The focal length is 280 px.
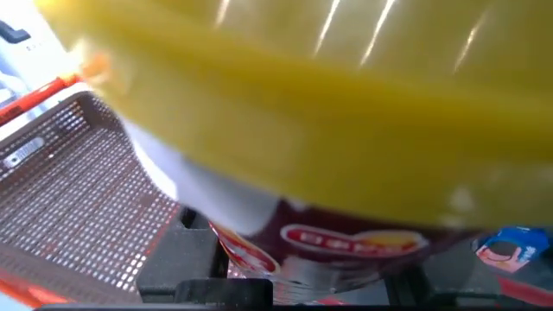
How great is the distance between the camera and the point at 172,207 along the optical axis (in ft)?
1.60

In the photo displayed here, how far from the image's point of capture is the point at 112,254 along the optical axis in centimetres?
43.1

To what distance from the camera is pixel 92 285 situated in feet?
1.30

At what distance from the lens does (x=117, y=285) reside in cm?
39.7

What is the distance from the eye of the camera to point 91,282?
0.40 m

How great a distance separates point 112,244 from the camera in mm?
442

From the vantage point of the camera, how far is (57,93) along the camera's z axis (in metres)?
0.57
